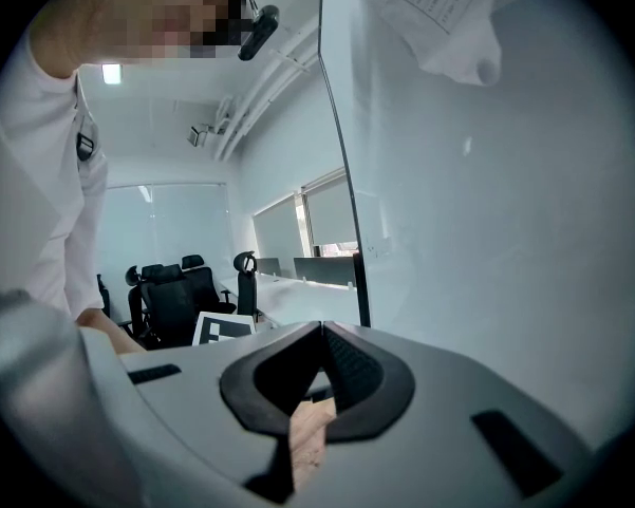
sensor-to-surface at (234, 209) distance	7.8 feet
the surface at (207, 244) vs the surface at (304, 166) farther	the surface at (207, 244)
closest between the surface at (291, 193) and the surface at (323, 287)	the surface at (323, 287)
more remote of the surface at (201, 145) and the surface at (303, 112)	the surface at (201, 145)
